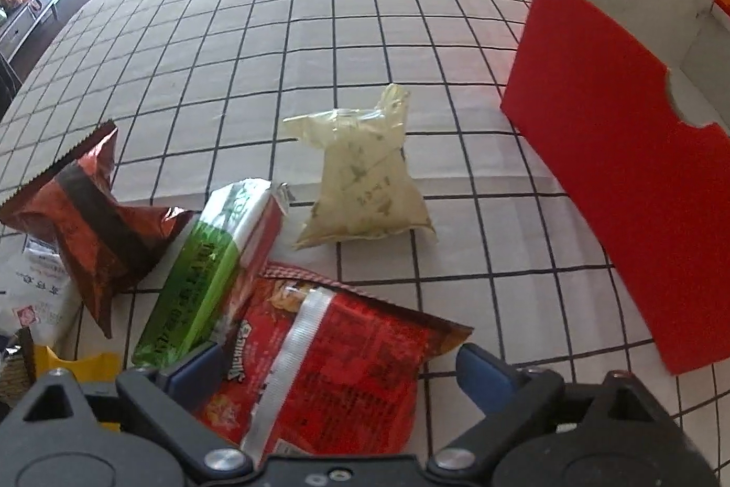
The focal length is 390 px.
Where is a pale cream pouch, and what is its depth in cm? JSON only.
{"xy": [369, 196], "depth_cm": 16.8}
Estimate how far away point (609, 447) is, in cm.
5.0
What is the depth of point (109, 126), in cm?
18.6
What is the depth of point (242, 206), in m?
0.170
